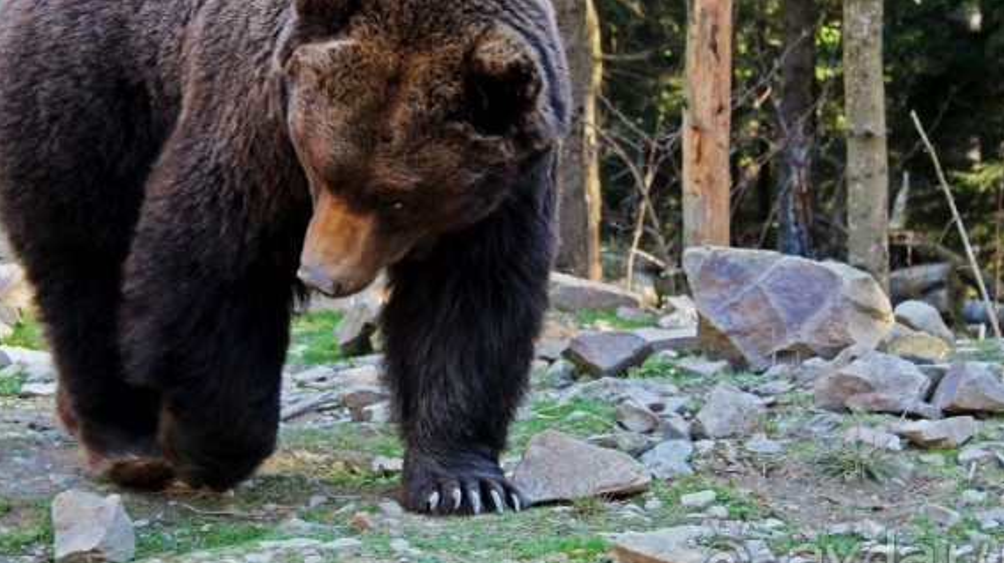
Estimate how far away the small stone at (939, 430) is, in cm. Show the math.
Endpoints: (900, 436), (979, 427)
Real size ≈ 28.5 cm
Size in the image = √((979 − 900)² + (436 − 427)²) = 80 px
Focal length ≈ 1640 px
Depth = focal length × real size ÷ size in the image = 1640 × 28.5 ÷ 80 = 584.2 cm
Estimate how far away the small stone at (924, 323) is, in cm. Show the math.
Endpoints: (893, 310), (952, 333)
Real size ≈ 34.5 cm
Size in the image = √((952 − 893)² + (333 − 310)²) = 63 px
Depth = focal length × real size ÷ size in the image = 1640 × 34.5 ÷ 63 = 898.1 cm
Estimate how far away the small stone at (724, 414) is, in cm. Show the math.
Endpoints: (695, 414), (766, 414)
Real size ≈ 27.3 cm
Size in the image = 766 − 695 = 71 px
Depth = focal length × real size ÷ size in the image = 1640 × 27.3 ÷ 71 = 630.6 cm
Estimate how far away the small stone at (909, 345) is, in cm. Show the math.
Endpoints: (882, 336), (949, 359)
Real size ≈ 32.9 cm
Size in the image = √((949 − 882)² + (359 − 336)²) = 71 px
Depth = focal length × real size ÷ size in the image = 1640 × 32.9 ÷ 71 = 759.9 cm
